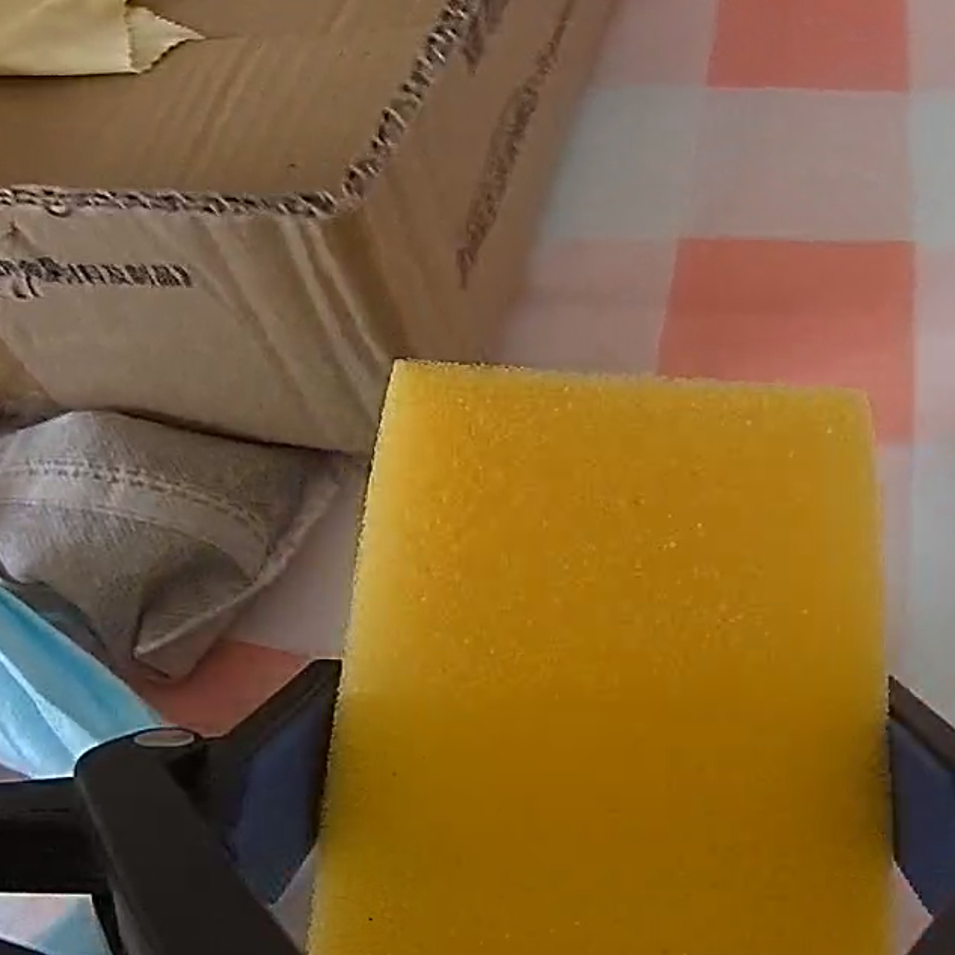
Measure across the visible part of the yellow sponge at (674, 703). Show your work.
True size ≈ 6.3 cm
Edges: (342, 697), (883, 708)
Apparent size = √((883 − 342)² + (708 − 697)²) = 541 px
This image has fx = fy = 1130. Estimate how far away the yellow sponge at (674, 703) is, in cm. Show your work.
Depth = focal length × true size / apparent size = 1130 × 6.3 / 541 = 13.2 cm
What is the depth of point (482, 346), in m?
0.228
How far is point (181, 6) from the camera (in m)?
0.320
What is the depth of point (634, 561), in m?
0.135
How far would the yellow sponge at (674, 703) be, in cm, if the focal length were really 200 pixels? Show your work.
Depth = focal length × true size / apparent size = 200 × 6.3 / 541 = 2.3 cm
